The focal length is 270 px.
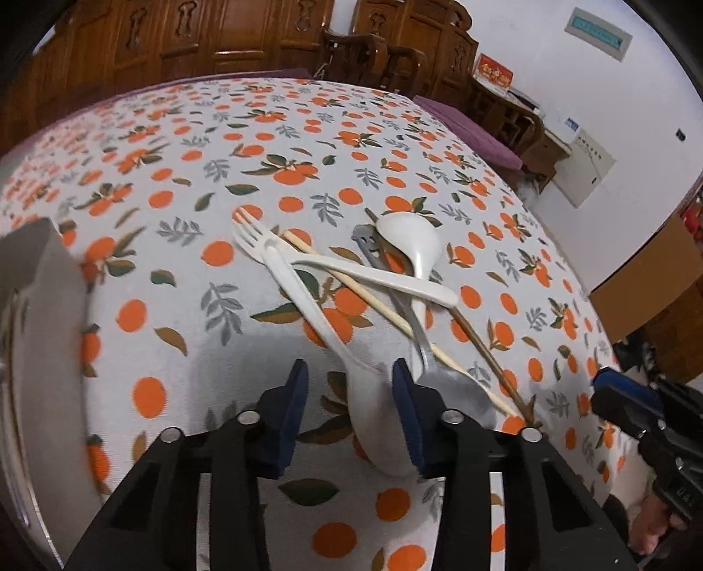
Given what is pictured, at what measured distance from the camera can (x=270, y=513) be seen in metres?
0.091

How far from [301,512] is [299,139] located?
31.7 cm

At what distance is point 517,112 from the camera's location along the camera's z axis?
2.715 ft

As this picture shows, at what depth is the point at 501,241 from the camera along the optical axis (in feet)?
0.836

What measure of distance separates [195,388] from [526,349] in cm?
23.1

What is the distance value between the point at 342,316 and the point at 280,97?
38.1 centimetres

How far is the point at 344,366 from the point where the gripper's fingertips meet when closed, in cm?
0.8

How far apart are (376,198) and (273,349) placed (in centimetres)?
15.9

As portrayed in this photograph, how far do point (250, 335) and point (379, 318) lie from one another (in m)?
0.076

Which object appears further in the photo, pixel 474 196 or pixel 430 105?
pixel 430 105

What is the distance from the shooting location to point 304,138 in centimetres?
25.8

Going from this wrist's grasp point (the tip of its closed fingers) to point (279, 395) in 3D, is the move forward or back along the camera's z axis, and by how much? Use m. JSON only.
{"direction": "back", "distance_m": 0.041}

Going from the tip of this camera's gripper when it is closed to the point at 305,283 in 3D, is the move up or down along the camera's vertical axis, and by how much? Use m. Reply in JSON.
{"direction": "up", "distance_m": 0.044}

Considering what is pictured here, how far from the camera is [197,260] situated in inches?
5.82

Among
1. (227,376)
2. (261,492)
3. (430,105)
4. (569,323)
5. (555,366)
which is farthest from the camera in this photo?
(430,105)

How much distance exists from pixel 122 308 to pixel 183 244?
59 millimetres

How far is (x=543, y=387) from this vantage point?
0.168m

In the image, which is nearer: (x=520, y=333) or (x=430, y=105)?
(x=520, y=333)

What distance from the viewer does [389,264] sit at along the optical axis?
0.186 meters

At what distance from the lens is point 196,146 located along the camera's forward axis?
21.0 cm

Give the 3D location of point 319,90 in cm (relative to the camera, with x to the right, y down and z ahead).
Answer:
(-5.8, -38.0, 38.2)

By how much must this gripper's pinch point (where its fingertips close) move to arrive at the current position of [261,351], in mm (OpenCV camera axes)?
(-46, -8, 1)

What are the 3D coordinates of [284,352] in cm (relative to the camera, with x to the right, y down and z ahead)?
(-3.4, 2.8, 13.5)

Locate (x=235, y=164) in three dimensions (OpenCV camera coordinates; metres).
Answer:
(-0.104, -0.121, 0.206)

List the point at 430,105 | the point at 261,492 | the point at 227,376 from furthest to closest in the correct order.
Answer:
the point at 430,105
the point at 227,376
the point at 261,492

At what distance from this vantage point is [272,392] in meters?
0.091

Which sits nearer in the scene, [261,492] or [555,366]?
[261,492]
